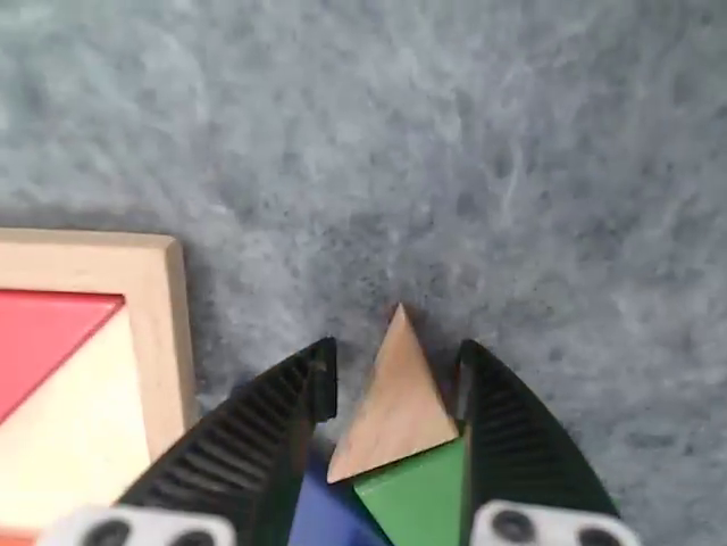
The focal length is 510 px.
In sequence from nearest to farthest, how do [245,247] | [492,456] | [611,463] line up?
[492,456] < [245,247] < [611,463]

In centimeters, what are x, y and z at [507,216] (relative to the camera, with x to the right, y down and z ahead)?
(3.1, -1.0, 10.8)

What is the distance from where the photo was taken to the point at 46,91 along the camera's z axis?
0.10 m

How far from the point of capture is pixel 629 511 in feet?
0.45

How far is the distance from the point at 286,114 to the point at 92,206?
0.149ft

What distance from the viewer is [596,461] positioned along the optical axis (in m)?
0.13

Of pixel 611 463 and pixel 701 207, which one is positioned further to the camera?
pixel 611 463

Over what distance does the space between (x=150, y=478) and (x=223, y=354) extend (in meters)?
0.04

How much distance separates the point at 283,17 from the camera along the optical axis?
0.309ft

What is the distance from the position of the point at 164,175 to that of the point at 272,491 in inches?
2.53

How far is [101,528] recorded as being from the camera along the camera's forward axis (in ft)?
0.23

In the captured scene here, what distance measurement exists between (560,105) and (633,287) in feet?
0.14

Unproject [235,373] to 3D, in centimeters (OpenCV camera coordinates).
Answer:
(-2.9, 2.5, 12.3)

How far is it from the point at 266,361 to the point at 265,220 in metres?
0.04

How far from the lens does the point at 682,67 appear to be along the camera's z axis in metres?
0.10

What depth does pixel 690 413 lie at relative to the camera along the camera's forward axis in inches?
4.95

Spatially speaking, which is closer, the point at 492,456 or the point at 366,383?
the point at 492,456

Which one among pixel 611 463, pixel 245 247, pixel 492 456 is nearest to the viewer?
pixel 492 456

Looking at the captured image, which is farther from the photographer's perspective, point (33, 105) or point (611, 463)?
point (611, 463)

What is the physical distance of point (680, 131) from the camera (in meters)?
0.10

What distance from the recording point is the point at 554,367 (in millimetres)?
122

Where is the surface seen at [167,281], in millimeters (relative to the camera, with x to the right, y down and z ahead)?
(-39, 3, 107)

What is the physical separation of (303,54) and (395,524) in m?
0.12
